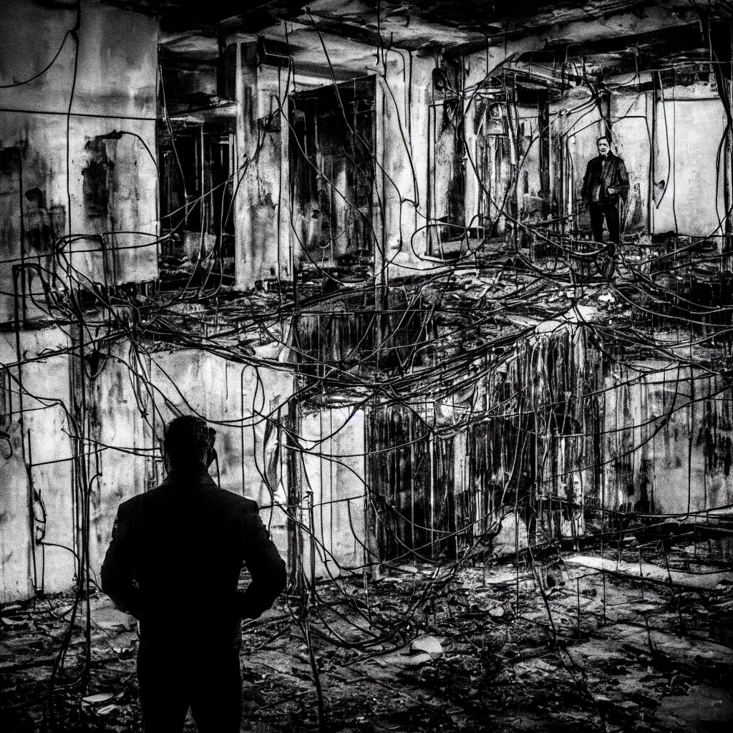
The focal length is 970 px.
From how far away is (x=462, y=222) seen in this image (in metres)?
12.6

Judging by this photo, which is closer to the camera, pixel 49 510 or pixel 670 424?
pixel 49 510

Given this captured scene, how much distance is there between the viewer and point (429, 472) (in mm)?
10852

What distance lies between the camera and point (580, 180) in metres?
15.7

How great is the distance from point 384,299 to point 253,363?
4.47 metres

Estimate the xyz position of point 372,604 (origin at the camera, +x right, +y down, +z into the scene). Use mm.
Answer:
(57, 2238, 9141)

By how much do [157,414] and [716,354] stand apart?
6311 mm

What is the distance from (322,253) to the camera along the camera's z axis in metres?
12.2

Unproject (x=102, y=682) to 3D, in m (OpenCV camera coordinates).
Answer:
(-1.84, 2.21, 6.79)

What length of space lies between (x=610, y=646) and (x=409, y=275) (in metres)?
5.38

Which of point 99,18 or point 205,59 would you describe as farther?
point 205,59

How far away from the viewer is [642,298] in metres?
11.3

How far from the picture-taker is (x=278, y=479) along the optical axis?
397 inches

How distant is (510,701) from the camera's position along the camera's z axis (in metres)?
6.50

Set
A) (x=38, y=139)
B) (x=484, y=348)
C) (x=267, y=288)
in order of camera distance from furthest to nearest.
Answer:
(x=267, y=288)
(x=38, y=139)
(x=484, y=348)

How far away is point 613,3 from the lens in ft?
34.2

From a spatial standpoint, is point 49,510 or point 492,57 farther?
point 492,57

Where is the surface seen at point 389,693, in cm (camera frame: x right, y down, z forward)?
(16, 225, 668)

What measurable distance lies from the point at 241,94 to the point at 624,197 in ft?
19.7

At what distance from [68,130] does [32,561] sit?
12.9 ft

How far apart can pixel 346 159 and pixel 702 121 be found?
6.28 metres

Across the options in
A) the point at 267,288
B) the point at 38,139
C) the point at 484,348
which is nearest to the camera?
the point at 484,348

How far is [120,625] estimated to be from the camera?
27.8ft
